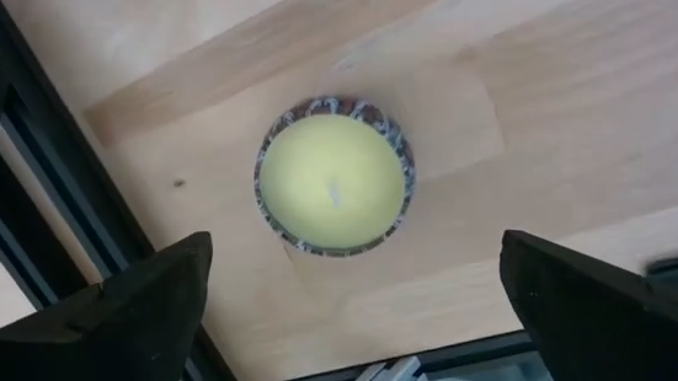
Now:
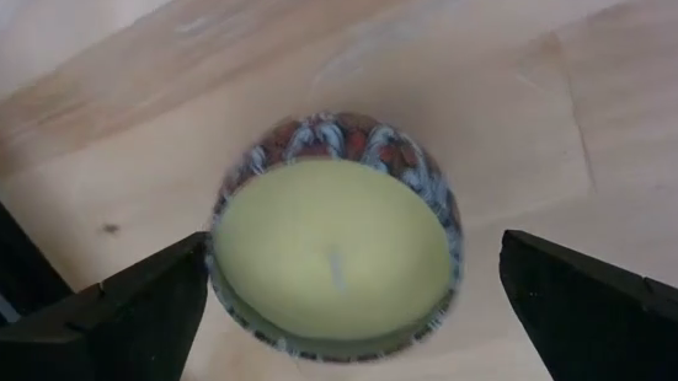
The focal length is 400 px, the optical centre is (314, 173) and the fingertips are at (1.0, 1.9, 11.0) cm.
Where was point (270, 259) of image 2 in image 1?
[294, 185]
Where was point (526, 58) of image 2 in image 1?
[455, 63]
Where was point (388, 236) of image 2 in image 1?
[367, 164]
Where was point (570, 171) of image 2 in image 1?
[489, 137]
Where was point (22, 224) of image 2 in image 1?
[115, 182]
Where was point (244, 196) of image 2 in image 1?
[280, 137]
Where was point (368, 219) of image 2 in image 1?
[355, 152]
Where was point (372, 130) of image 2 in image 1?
[357, 102]
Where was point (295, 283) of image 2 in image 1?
[309, 202]
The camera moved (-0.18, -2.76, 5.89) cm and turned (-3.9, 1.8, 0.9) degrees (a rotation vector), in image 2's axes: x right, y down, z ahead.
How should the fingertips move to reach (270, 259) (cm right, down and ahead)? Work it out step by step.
Match in image 1: (294, 185)
Lens distortion: small
Corrected for the turn = (294, 185) rotated by (3.9, -1.8, -0.9) degrees = (281, 158)
Shift in y = 158 - 259 = -101 px
Pixels from centre = 158 - 173 = -15 px
Depth = (focal length × move down - pixels from centre × move ahead) / shift = (400 × (-2.76) - (-15) × 5.89) / (-101) = (-1104 - (-88.35)) / (-101) = -1015.65 / (-101) = 10.1 cm
Right of the camera = (x - centre x) × depth / focal length = (270 - 314) × 10.1 / 400 = -1.1 cm
Down from the camera = (y - centre y) × depth / focal length = (259 - 173) × 10.1 / 400 = 2.2 cm
Offset = (right, down, depth) - fingertips = (-1.1, 2.2, 10.1) - (1.0, 1.9, 11.0) = (-2.1, 0.3, -0.9) cm
Would the fingertips close on that exact spot? maybe
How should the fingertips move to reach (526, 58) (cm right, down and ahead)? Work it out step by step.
Match in image 1: (455, 63)
Lens distortion: small
Corrected for the turn = (455, 63) rotated by (3.9, -1.8, -0.9) degrees = (442, 32)
Shift in x = 442 - 526 = -84 px
Pixels from centre = 442 - 314 = 128 px
Depth = (focal length × move right - pixels from centre × move ahead) / shift = (400 × (-0.18) - 128 × 5.89) / (-84) = (-72 - 753.92) / (-84) = -825.92 / (-84) = 9.8 cm
Right of the camera = (x - centre x) × depth / focal length = (526 - 314) × 9.8 / 400 = 5.2 cm
Down from the camera = (y - centre y) × depth / focal length = (58 - 173) × 9.8 / 400 = -2.8 cm
Offset = (right, down, depth) - fingertips = (5.2, -2.8, 9.8) - (1.0, 1.9, 11.0) = (4.2, -4.7, -1.2) cm
Would the fingertips close on that exact spot? no
